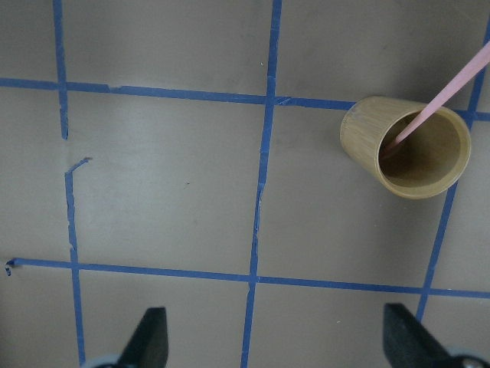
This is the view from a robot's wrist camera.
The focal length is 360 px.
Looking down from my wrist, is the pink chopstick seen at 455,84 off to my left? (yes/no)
no
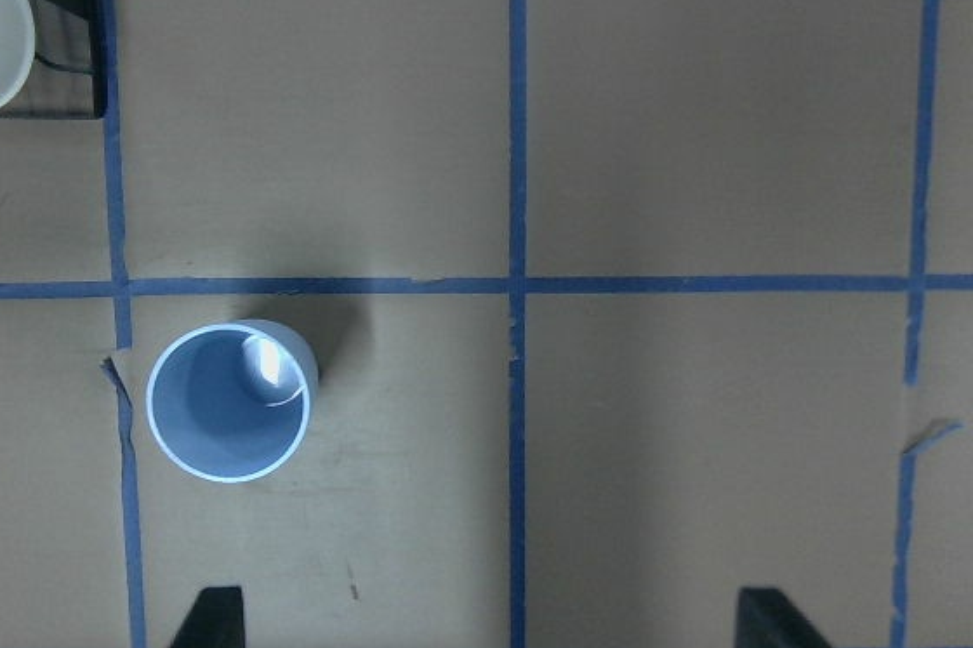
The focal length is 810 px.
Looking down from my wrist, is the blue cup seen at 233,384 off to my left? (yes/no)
yes
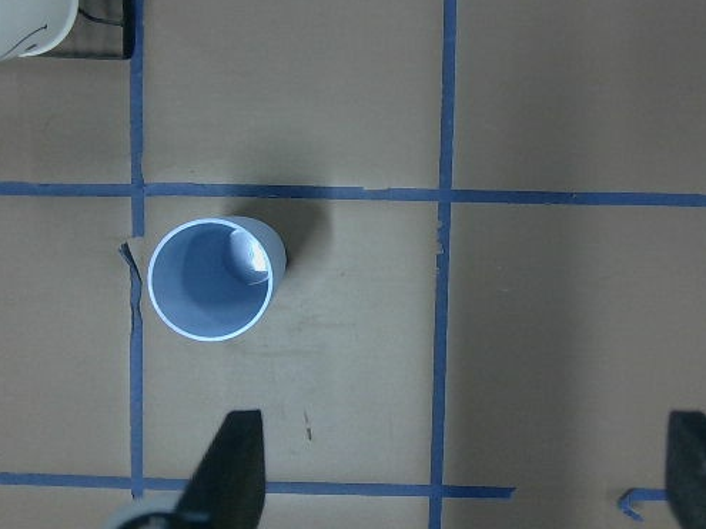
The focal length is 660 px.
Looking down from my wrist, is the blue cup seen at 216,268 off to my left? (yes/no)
yes
